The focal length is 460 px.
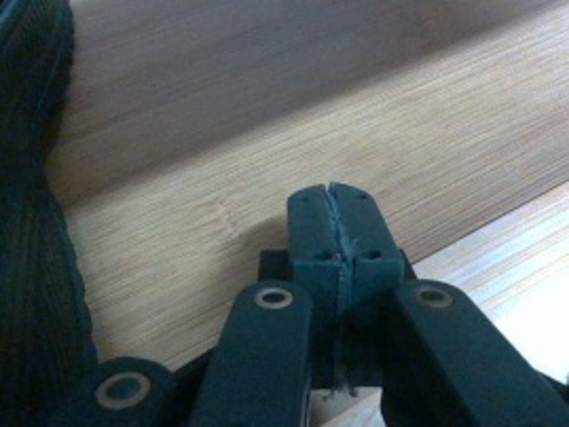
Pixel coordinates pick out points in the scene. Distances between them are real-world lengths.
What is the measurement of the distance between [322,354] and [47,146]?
10.9cm

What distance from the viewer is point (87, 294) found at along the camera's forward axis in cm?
11.4

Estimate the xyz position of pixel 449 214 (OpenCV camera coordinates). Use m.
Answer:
(0.044, 0.000, 0.122)

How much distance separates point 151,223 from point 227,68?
62 mm

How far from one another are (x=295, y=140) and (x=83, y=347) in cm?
8.0

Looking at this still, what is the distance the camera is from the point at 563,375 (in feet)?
0.32

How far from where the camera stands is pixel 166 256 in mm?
119

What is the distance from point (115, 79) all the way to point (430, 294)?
0.13m

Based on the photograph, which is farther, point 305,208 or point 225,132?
point 225,132

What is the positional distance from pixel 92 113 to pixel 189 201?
0.163 ft

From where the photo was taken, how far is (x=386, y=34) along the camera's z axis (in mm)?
160

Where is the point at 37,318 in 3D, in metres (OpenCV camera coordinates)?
(-0.043, 0.018, 0.080)

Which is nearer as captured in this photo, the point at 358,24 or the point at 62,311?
the point at 62,311

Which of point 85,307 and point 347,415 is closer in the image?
point 347,415

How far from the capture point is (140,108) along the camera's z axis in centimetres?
14.7

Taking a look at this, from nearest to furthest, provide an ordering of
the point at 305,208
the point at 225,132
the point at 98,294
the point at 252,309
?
the point at 252,309
the point at 305,208
the point at 98,294
the point at 225,132

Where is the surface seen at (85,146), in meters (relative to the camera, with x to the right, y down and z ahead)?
(-0.061, -0.020, 0.139)

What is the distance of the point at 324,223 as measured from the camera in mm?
87

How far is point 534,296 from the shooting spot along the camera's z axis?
11.0 cm

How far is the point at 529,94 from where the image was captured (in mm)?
143

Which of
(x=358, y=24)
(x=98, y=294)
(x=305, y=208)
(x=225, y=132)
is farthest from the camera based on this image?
(x=358, y=24)

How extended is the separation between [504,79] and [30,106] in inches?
5.65

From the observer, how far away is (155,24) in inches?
6.62
